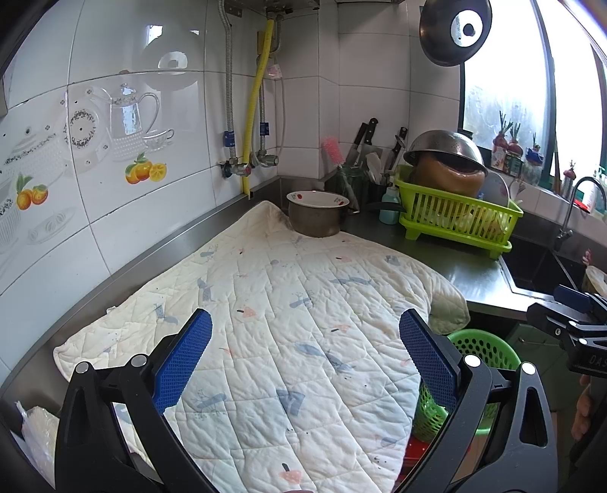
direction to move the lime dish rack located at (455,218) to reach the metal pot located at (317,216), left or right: left
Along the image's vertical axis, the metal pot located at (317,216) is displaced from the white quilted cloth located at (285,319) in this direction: up.
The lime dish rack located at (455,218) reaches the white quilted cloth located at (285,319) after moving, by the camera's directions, 47 centimetres left, 21 centimetres down and 17 centimetres back.
